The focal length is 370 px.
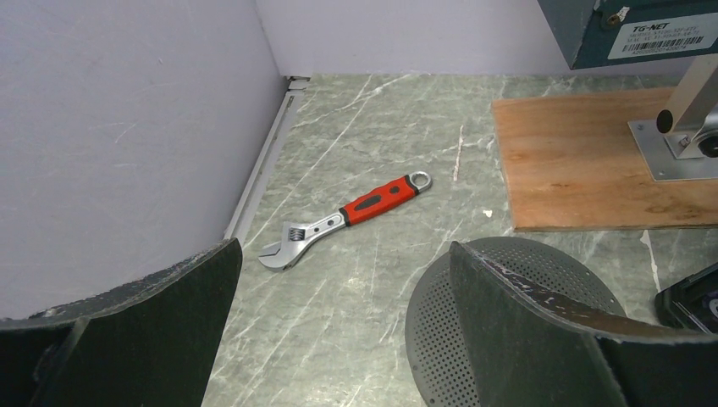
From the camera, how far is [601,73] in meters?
0.565

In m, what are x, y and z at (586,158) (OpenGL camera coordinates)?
(0.301, 0.063, -0.478)

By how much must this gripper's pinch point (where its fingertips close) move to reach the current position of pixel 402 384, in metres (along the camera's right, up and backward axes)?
(0.053, -0.171, -0.235)

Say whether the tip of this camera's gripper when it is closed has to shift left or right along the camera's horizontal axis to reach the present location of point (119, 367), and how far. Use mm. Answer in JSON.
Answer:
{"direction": "left", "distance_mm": 43}

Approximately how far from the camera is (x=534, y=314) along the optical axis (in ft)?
0.257

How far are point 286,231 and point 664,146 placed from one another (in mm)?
503

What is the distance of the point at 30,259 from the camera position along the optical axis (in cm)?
30.9

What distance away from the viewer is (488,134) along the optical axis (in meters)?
0.540

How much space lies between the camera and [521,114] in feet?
1.763

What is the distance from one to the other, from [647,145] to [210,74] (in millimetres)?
592

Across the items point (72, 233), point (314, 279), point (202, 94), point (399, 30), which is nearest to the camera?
point (72, 233)

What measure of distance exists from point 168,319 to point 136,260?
381 mm

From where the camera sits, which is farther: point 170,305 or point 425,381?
point 425,381

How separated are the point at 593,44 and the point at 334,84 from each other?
514mm

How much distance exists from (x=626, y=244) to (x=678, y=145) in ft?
0.483

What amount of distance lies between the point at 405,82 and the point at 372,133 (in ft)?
0.407

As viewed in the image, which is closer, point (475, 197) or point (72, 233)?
point (72, 233)

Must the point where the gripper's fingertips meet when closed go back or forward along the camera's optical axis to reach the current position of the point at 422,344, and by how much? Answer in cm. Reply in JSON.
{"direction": "forward", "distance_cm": 19.0}

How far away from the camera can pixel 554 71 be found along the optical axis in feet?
1.905

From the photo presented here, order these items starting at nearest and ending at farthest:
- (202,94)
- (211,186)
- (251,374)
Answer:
(251,374) < (202,94) < (211,186)

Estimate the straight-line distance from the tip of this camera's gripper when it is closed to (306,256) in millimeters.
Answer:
344

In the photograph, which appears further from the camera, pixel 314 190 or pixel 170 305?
pixel 314 190

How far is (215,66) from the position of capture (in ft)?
1.697

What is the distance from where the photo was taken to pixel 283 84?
0.720 metres

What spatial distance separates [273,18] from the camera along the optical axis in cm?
61.6

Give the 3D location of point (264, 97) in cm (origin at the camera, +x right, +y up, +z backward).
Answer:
(-16.7, 19.2, -65.2)

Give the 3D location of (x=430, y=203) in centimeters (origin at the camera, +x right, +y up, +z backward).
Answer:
(9.8, 0.4, -49.6)
